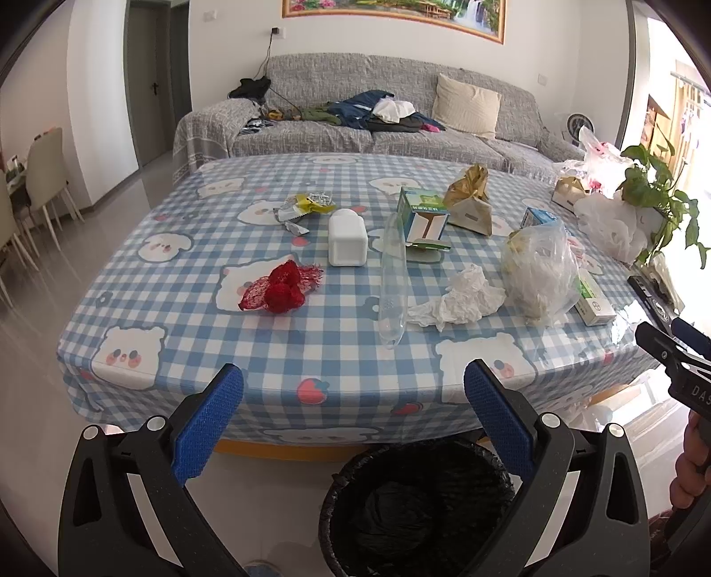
Ranking the crumpled tissue near (x=462, y=300) and the white bottle near (x=348, y=240) by depth, the farther comes out as the white bottle.
Ranking the grey sofa near (x=337, y=139) and the black liner near (x=418, y=506) by depth, the farther comes out as the grey sofa.
Ranking the blue checked table near (x=311, y=351) and the opened green box near (x=422, y=218) by depth, the farther comes out as the opened green box.
Ranking point (x=304, y=391) and the gold bag near (x=471, y=195) by depth, the farther comes out as the gold bag near (x=471, y=195).
Ranking point (x=305, y=497) and point (x=281, y=231) by depth, the farther comes out as point (x=305, y=497).
Ranking point (x=249, y=103) and point (x=496, y=488) by depth, the farther comes out as point (x=249, y=103).
Of point (x=468, y=211) and point (x=237, y=484), nearest the camera position is point (x=468, y=211).
A straight line from the crumpled tissue near (x=462, y=300) to the gold bag near (x=471, y=195) would be 18 cm long.
